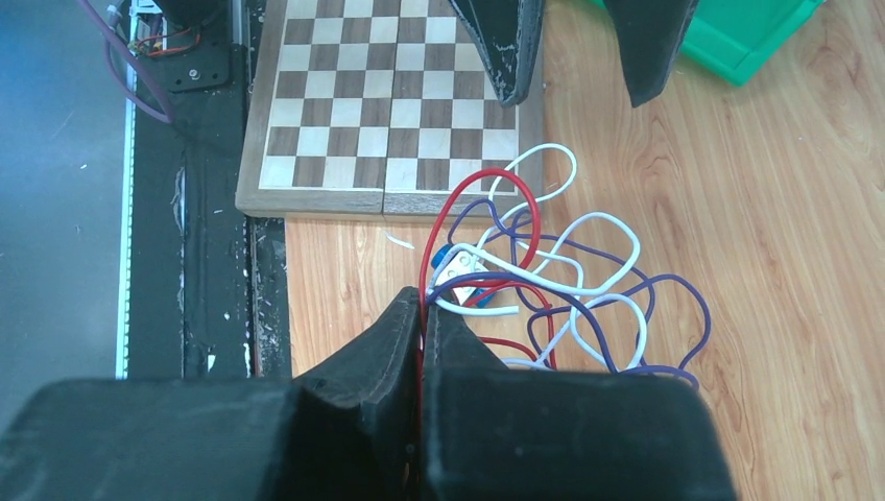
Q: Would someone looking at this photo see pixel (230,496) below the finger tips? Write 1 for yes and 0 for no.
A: 1
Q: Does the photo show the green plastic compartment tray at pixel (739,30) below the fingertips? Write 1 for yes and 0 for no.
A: 0
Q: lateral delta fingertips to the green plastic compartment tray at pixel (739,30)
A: right by 27.1 cm
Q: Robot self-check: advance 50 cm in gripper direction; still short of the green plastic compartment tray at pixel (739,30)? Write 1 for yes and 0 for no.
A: 0
